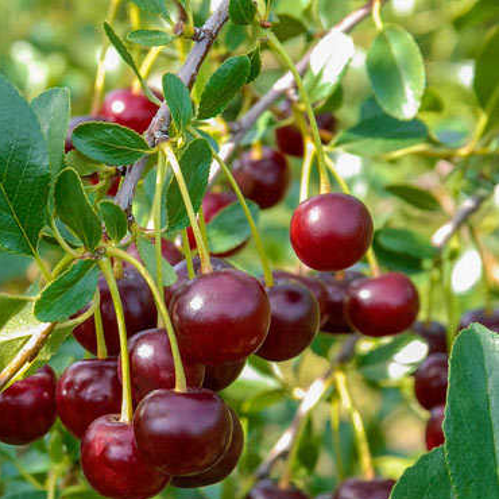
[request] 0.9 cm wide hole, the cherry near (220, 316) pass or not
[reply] no
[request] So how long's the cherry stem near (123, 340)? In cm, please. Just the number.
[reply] 3.5
